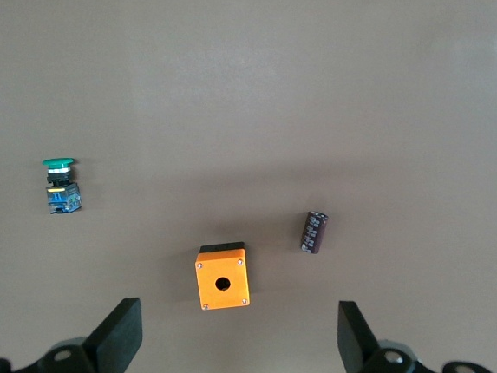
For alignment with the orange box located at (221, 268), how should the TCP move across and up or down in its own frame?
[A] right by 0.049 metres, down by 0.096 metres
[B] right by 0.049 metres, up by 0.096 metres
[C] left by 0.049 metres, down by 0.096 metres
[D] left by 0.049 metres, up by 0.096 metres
C
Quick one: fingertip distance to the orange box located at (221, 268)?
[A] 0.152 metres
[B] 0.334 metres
B
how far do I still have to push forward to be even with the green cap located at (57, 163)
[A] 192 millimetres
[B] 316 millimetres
B
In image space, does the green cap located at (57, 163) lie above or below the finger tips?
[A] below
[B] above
B
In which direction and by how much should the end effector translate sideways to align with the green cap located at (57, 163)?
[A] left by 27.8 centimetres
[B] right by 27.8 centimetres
A
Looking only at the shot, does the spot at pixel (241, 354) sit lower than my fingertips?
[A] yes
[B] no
A
